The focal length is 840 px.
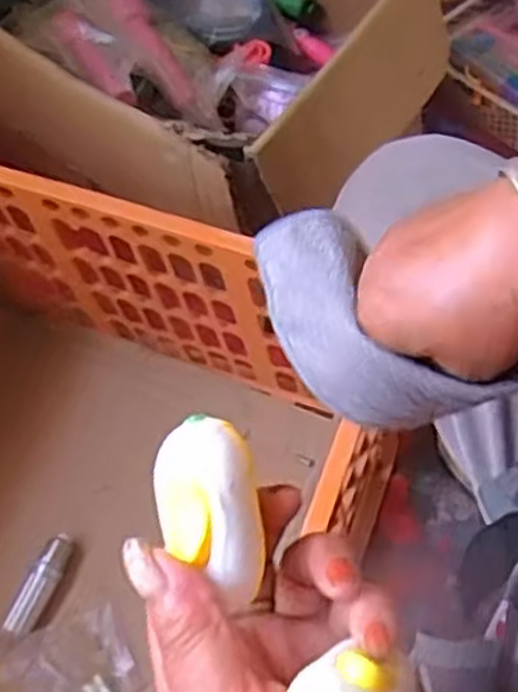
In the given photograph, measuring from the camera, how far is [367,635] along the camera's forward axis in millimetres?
274

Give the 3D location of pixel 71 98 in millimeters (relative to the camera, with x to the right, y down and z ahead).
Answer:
(-168, -223, 761)

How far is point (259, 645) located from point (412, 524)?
1.823 ft

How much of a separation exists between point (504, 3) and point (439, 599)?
0.710 meters

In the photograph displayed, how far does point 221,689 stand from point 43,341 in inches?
29.22

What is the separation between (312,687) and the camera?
0.848ft

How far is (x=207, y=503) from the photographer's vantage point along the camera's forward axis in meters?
0.284

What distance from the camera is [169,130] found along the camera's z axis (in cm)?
68.0

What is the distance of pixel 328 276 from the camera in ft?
1.198

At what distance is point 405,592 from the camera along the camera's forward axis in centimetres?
81.6

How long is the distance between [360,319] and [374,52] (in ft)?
1.637

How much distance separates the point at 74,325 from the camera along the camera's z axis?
960 mm

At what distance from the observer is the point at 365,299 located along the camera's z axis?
340mm

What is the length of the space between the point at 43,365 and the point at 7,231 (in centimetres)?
19.5

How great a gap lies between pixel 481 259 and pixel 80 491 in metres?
0.676

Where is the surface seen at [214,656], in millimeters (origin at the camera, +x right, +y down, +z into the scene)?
(-11, 86, 269)

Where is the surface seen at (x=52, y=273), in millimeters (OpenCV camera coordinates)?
(-196, -75, 854)

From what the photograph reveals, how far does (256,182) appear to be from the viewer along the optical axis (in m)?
0.693
